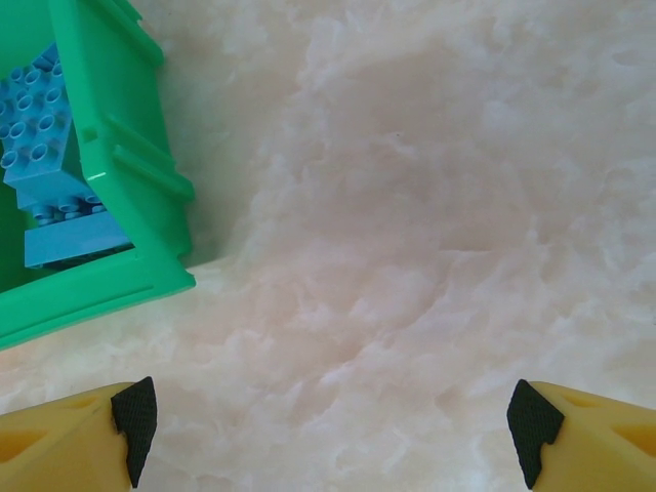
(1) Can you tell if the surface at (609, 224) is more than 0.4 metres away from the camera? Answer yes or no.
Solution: No.
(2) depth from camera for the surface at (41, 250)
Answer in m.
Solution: 0.198 metres.
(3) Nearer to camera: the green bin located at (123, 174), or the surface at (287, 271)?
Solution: The green bin located at (123, 174).
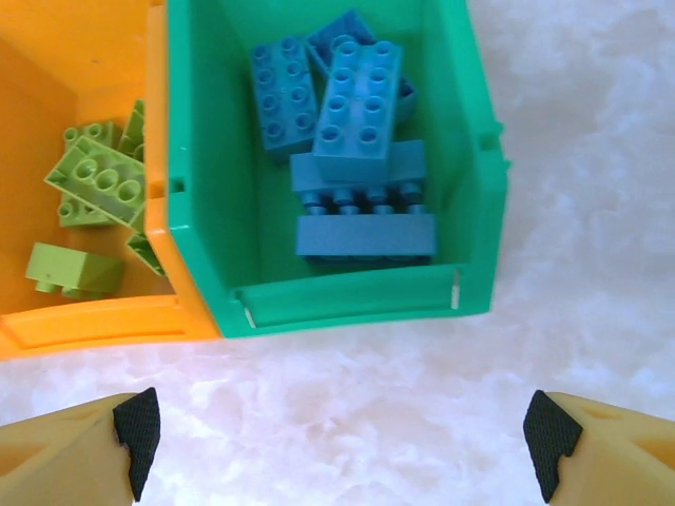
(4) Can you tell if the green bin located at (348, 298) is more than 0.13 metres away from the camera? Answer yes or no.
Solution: Yes.
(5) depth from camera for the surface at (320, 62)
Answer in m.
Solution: 0.219 metres.
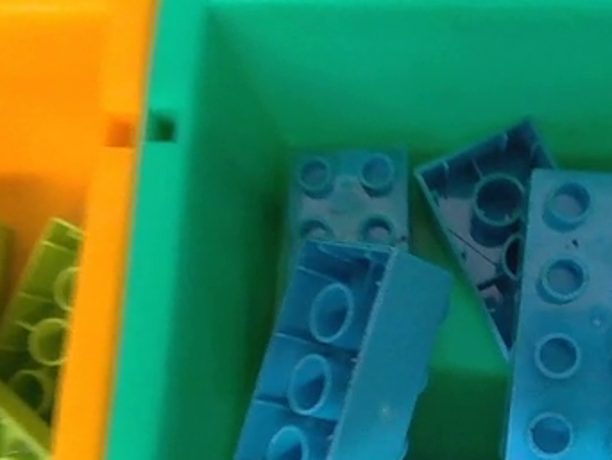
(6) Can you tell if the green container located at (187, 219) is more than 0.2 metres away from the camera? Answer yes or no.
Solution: No.
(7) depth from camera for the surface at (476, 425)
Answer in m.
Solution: 0.182 metres.
